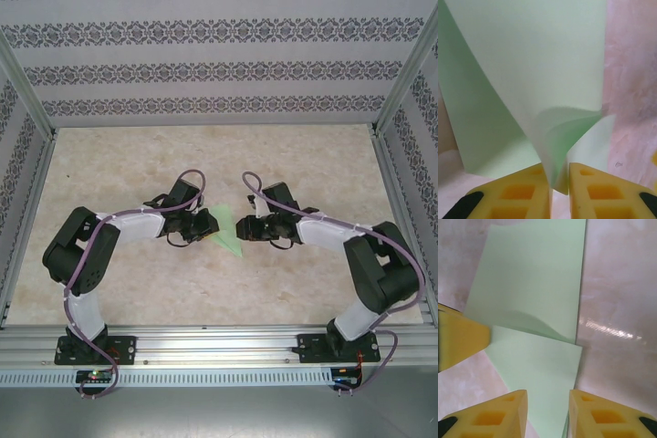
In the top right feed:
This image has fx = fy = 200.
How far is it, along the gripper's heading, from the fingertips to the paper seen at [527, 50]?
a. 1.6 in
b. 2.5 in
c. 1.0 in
c
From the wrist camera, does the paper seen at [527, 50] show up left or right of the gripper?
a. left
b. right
a
